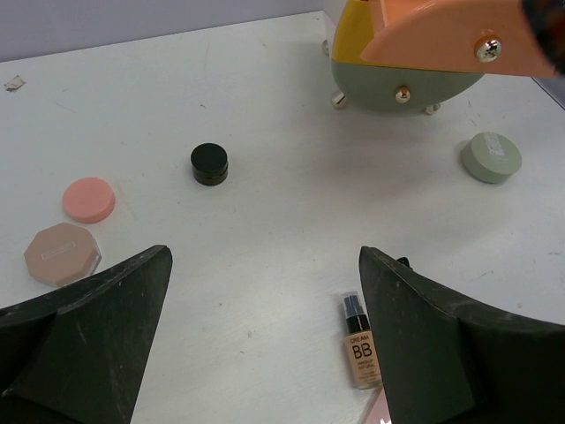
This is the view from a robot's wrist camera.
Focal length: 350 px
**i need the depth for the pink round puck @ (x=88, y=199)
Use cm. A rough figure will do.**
40 cm

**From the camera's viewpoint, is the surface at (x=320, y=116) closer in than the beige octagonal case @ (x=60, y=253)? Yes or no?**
no

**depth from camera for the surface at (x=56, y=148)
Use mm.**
447 mm

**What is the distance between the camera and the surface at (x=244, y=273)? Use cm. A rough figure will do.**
40 cm

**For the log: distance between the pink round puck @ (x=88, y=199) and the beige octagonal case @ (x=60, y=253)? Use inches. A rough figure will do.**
3 in

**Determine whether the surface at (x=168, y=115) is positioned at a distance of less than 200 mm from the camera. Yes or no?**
no

